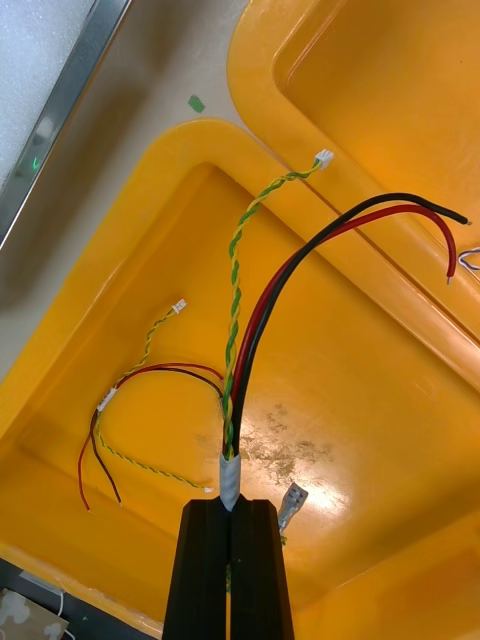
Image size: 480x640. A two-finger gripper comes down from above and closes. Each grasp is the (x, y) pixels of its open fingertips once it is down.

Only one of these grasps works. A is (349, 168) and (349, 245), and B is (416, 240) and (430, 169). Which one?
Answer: A

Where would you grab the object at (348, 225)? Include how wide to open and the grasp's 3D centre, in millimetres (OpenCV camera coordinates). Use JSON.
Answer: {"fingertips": [[345, 169], [352, 243]], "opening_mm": 26, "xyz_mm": [41, -38, 136]}

